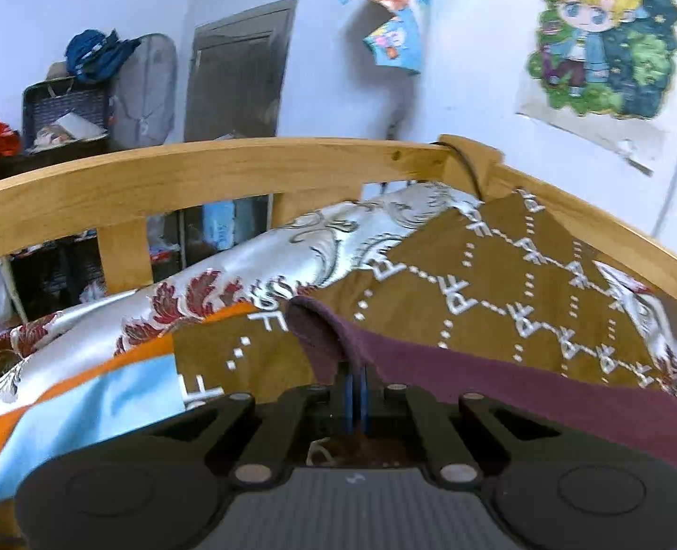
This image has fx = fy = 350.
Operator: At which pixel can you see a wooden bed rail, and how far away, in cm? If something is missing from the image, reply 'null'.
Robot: (212, 177), 28.1 cm
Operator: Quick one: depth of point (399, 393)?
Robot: 10.1 cm
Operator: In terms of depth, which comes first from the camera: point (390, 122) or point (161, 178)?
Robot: point (161, 178)
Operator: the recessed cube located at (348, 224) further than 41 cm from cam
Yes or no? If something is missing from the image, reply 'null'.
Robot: null
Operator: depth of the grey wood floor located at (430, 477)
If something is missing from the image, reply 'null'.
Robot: null
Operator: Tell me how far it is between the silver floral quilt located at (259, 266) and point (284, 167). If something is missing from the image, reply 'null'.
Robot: 11.1 cm
